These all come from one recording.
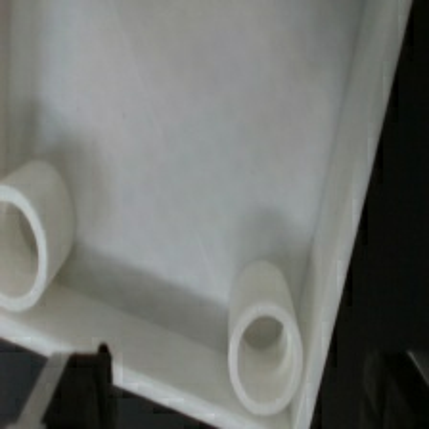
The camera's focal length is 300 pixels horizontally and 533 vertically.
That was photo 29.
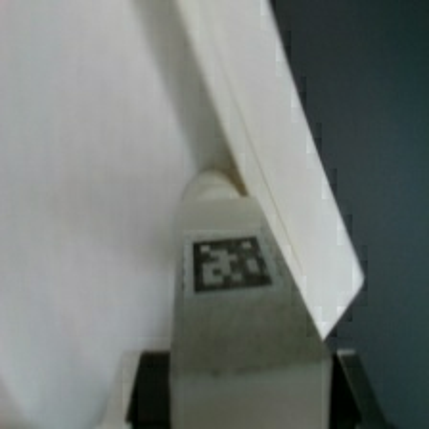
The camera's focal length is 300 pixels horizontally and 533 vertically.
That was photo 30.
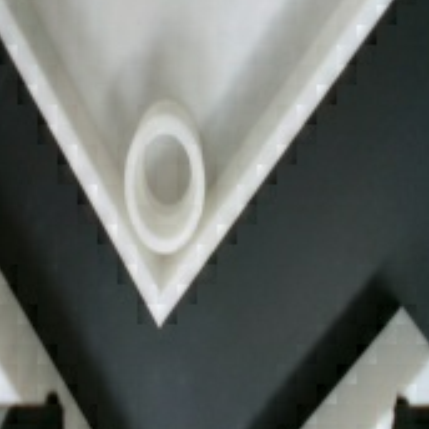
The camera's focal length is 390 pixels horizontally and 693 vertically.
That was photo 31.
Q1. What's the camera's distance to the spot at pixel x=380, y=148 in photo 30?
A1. The camera is separated from the spot at pixel x=380, y=148 in photo 30 by 15.2cm.

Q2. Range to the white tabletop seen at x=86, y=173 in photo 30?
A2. The distance from the camera to the white tabletop seen at x=86, y=173 in photo 30 is 13.6cm.

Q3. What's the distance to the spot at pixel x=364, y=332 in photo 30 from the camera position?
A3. The picture puts the spot at pixel x=364, y=332 in photo 30 at a depth of 16.3cm.

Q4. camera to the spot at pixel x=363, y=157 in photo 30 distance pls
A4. Measured from the camera, the spot at pixel x=363, y=157 in photo 30 is 15.2cm away.

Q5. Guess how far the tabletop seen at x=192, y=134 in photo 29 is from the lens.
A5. Looking through the camera, the tabletop seen at x=192, y=134 in photo 29 is about 14.3cm away.

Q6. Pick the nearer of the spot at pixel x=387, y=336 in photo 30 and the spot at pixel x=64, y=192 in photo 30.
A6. The nearer to the camera, of the spot at pixel x=387, y=336 in photo 30 and the spot at pixel x=64, y=192 in photo 30, is the spot at pixel x=64, y=192 in photo 30.

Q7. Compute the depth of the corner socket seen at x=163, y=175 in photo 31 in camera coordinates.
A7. The estimated depth of the corner socket seen at x=163, y=175 in photo 31 from the camera is 18.1cm.

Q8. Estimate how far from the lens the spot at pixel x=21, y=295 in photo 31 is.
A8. From where the picture was taken, the spot at pixel x=21, y=295 in photo 31 is about 18.6cm away.

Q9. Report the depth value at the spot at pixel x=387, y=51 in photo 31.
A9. The spot at pixel x=387, y=51 in photo 31 is at a depth of 18.4cm.

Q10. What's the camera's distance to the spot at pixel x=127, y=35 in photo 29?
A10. Looking through the camera, the spot at pixel x=127, y=35 in photo 29 is about 13.6cm away.

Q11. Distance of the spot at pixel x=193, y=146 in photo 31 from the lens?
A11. Relative to the camera, the spot at pixel x=193, y=146 in photo 31 sits at a depth of 15.5cm.

